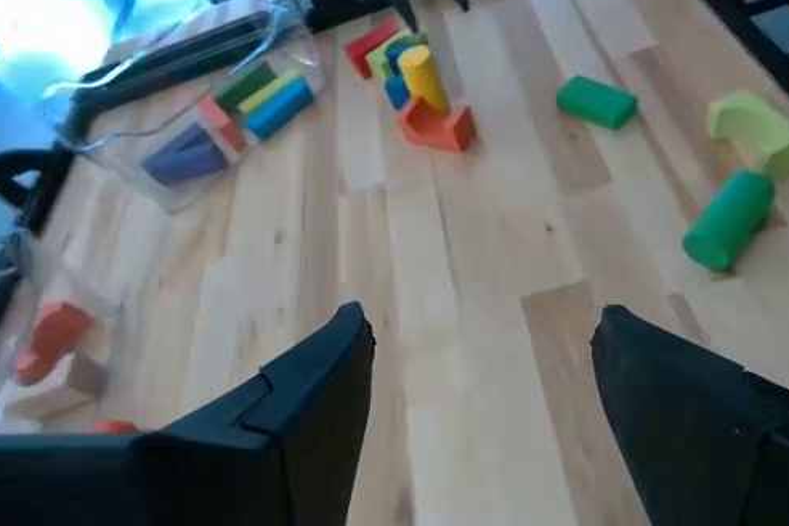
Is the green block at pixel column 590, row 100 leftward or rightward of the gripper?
right
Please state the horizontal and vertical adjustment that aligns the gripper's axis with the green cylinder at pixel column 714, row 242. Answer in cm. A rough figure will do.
right: 16 cm; down: 5 cm
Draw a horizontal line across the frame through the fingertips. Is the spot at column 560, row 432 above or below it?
below
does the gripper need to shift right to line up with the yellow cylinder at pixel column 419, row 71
no
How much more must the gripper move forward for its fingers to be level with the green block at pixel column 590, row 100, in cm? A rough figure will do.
34 cm
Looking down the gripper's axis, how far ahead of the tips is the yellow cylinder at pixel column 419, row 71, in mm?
374 mm
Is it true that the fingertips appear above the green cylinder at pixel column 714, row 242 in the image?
no
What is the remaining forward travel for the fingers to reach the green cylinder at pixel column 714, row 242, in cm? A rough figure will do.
19 cm
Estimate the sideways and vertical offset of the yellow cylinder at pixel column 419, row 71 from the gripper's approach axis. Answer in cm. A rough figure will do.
left: 2 cm; up: 4 cm
